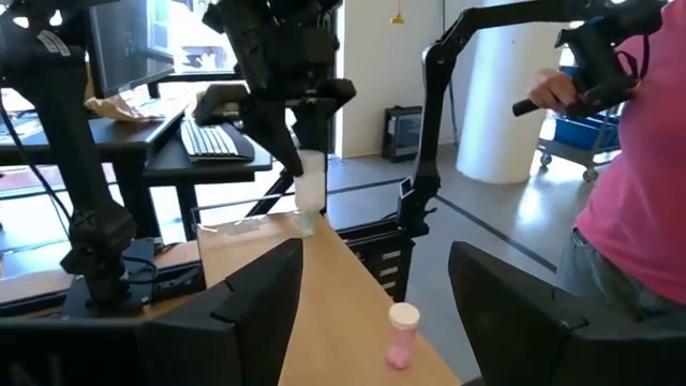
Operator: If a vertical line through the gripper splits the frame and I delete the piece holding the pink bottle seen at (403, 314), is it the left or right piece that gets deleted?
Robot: right
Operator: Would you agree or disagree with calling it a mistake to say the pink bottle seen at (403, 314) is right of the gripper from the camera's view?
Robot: disagree
